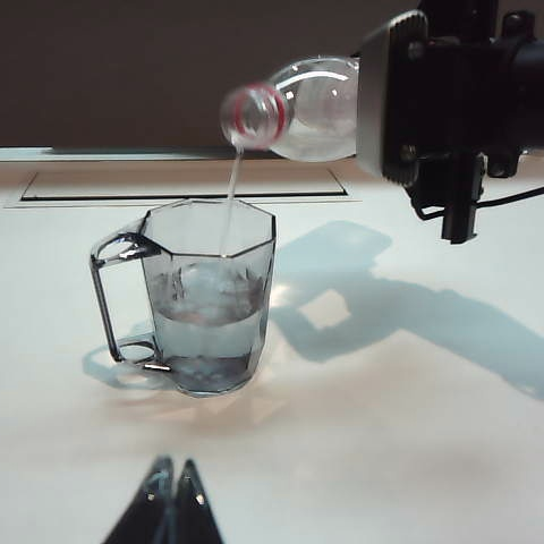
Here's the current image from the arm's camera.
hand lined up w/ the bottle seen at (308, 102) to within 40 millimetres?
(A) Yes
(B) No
B
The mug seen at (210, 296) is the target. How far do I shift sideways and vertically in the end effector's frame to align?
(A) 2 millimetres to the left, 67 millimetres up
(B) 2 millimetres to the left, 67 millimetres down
B
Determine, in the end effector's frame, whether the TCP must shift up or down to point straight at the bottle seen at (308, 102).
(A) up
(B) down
A
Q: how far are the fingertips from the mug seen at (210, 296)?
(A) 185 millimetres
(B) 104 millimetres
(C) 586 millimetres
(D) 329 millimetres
A
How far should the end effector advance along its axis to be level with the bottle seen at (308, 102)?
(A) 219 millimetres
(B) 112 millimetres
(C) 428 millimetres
A
